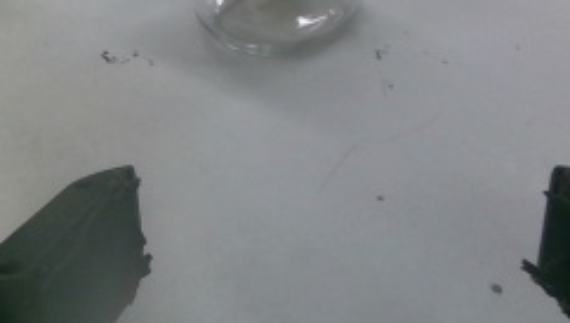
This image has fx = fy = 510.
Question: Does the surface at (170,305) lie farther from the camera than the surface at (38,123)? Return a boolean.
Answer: False

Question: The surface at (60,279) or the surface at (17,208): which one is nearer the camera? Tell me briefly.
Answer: The closer one is the surface at (60,279).

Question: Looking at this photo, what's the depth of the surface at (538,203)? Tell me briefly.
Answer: Depth: 169 millimeters.

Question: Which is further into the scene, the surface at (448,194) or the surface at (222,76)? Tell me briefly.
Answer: The surface at (222,76) sits farther back.

